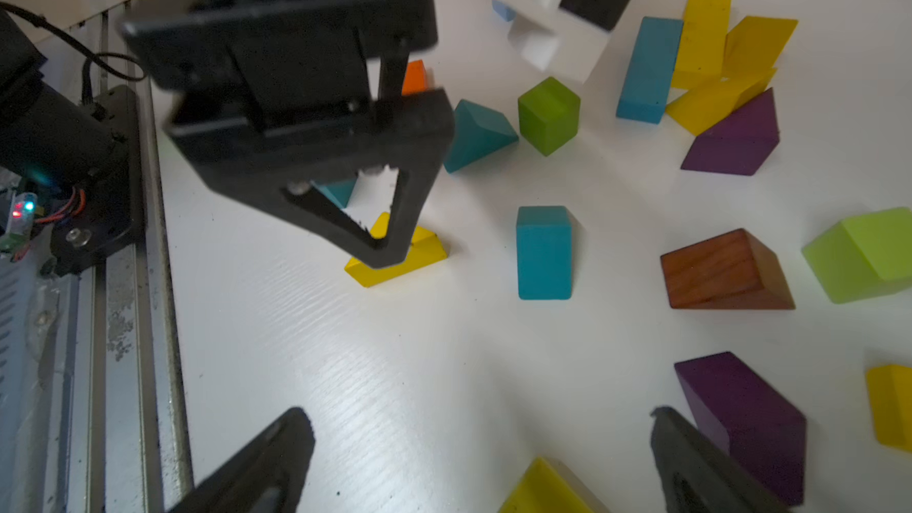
For alignment with the yellow bar, the direction of travel is right.
For alignment with the purple wedge, the direction of travel is right.
Viewed through the wrist-mounted camera, the yellow bar is displaced vertically from the gripper's boresight by 7 cm down.
Only counting the approach direction, the yellow bar is forward of the fingertip plane by 2 cm.
